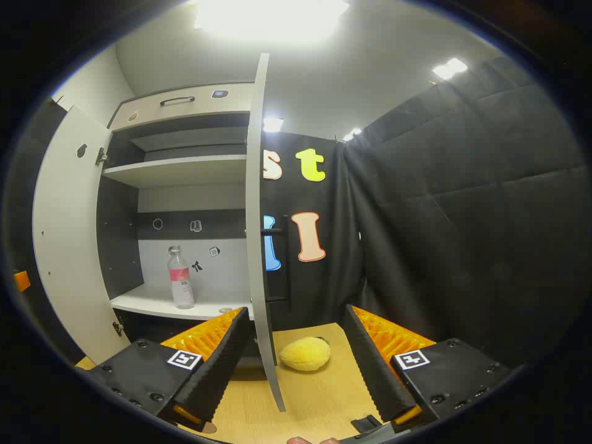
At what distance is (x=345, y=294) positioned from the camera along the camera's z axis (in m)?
1.08

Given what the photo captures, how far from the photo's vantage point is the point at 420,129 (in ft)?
2.25

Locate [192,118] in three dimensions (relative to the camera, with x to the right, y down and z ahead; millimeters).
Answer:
(-297, -338, 439)

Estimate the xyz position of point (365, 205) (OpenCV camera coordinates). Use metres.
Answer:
(0.411, -0.112, 1.119)

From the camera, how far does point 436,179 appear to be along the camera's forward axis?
0.65 meters

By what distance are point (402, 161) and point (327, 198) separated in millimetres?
556

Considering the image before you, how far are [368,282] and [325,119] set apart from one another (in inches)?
87.49

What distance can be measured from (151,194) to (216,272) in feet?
1.58

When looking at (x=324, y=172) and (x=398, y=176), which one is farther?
(x=324, y=172)

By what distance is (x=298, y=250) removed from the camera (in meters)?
1.06

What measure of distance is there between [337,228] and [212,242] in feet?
2.42

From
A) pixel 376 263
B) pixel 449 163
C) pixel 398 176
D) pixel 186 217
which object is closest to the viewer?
pixel 449 163

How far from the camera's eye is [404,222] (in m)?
0.84

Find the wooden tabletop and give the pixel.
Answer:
[322, 394]

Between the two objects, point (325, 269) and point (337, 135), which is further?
point (337, 135)

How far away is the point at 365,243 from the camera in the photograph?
111.8cm

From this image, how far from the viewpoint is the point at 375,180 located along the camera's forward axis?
103.5 centimetres

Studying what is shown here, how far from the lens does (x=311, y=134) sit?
1.41 metres
